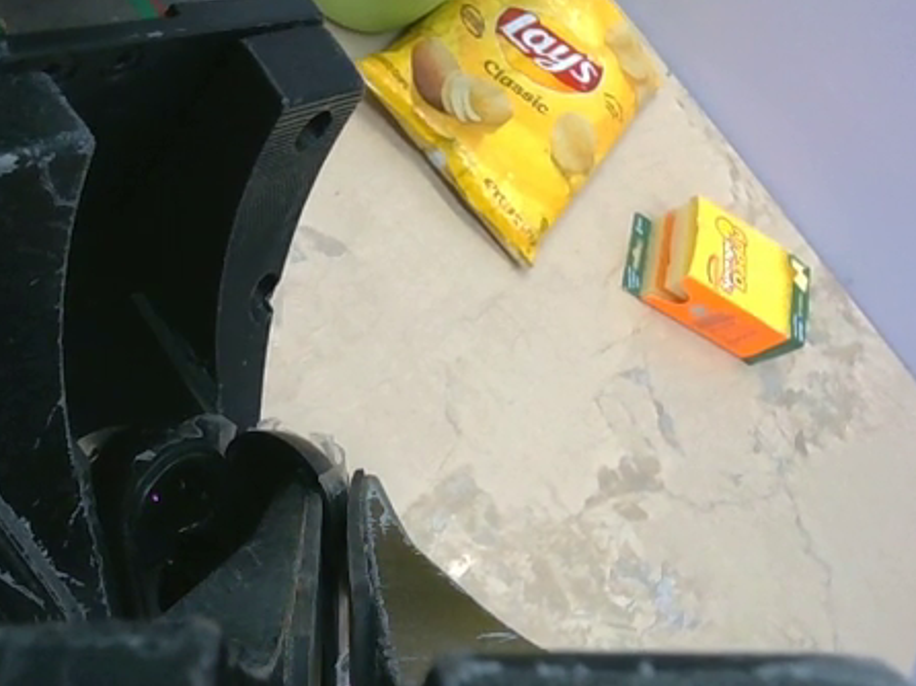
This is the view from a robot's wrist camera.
Give me the width of the orange box, please. [mm] About 81mm
Compute the real length of the orange box. [mm] About 144mm
i need the depth for the orange box
[mm] About 550mm
